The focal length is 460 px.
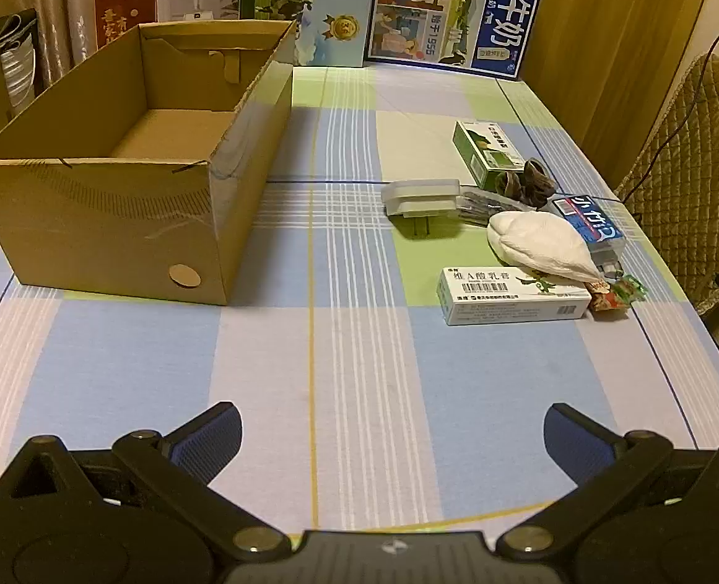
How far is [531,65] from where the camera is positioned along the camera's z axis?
832 mm

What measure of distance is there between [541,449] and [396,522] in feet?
0.375

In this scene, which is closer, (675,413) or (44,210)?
(44,210)

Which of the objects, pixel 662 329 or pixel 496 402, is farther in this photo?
pixel 662 329

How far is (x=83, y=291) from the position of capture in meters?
0.344

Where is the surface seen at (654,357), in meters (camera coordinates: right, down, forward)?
(0.263, 0.059, 0.351)

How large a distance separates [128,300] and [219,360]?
102mm

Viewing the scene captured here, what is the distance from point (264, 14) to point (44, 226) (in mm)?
506

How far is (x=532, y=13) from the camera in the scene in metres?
0.651

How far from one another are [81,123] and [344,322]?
1.167 feet

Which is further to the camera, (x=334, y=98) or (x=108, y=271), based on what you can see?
(x=334, y=98)

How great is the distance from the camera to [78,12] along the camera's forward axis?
3.998 feet

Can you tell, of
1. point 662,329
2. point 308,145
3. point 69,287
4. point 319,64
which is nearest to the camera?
point 69,287

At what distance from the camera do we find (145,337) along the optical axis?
12.77 inches

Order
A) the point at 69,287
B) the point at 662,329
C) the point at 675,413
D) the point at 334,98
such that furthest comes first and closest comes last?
the point at 334,98 > the point at 662,329 > the point at 69,287 > the point at 675,413

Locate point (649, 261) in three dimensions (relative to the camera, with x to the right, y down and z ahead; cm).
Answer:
(32.4, -3.5, 44.5)

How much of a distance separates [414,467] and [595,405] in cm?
15.2

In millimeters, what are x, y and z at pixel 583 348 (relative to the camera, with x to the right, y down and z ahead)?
(186, 48, 354)

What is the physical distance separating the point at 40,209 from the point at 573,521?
0.360 m

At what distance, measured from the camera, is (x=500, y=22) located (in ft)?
2.198

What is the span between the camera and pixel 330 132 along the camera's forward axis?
0.550m

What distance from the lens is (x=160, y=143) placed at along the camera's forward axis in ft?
1.658

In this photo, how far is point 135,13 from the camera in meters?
0.577
